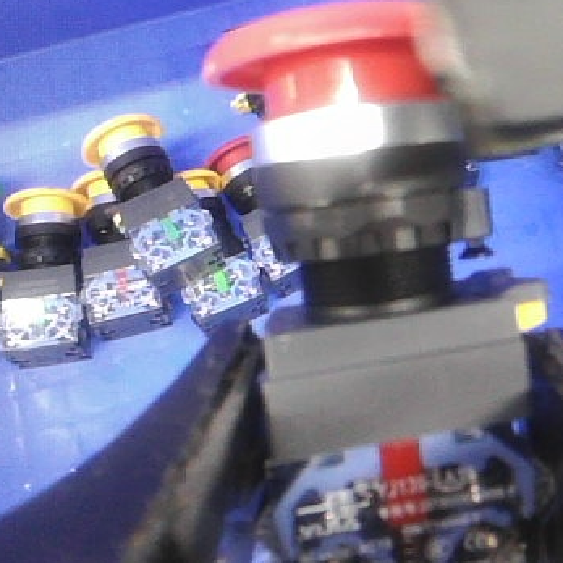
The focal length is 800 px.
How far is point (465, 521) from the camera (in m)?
0.066
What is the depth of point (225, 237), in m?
0.388
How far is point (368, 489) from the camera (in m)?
0.071
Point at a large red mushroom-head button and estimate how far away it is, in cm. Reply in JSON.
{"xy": [340, 50], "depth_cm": 10.8}
